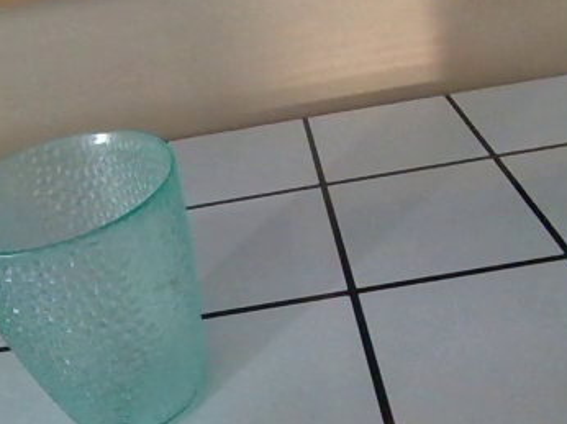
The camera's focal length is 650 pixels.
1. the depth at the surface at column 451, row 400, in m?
0.234 metres.
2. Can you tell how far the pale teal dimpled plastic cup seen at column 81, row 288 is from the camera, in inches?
7.3 inches.
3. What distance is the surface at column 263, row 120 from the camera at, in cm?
49.6 centimetres.
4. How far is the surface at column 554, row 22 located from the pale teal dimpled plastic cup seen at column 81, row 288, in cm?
42.0 centimetres.
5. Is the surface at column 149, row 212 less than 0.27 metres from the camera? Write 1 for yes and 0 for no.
1
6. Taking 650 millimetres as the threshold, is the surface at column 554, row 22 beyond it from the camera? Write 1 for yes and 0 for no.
0
